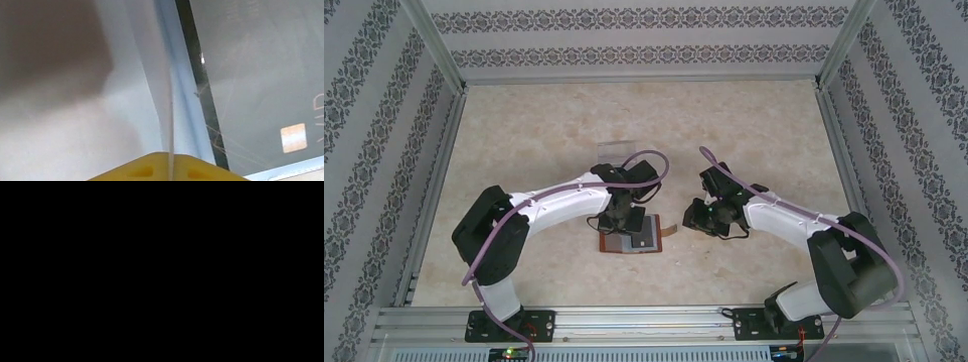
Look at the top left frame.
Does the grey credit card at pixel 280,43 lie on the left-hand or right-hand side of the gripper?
right
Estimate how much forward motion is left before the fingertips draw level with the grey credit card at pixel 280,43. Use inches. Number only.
1.3
